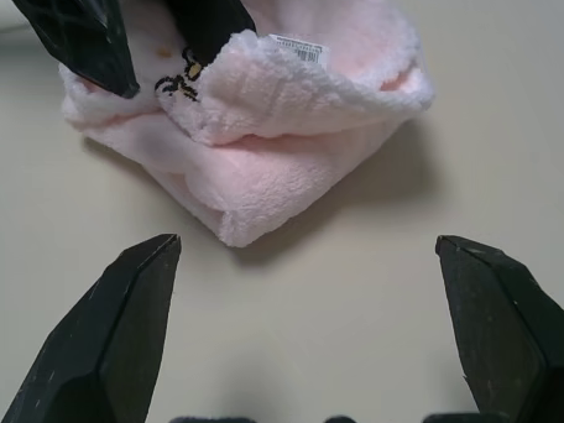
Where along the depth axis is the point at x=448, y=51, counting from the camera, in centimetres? 32.9 cm
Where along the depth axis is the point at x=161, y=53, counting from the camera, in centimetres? 21.8 cm
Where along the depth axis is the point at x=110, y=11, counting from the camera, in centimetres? 13.4 cm
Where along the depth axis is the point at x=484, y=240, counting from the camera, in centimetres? 22.5 cm
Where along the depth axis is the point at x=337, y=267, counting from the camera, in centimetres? 20.8 cm
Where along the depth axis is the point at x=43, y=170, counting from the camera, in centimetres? 23.3 cm
